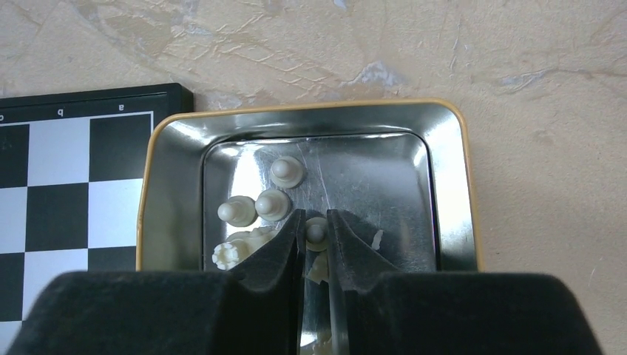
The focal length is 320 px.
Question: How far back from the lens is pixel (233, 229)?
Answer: approximately 15.5cm

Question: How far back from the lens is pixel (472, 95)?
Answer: approximately 16.1cm

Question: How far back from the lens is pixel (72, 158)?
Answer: approximately 15.5cm

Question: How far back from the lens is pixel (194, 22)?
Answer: approximately 17.6cm

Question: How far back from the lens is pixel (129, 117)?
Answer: approximately 15.5cm

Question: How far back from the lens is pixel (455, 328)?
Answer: approximately 3.0cm

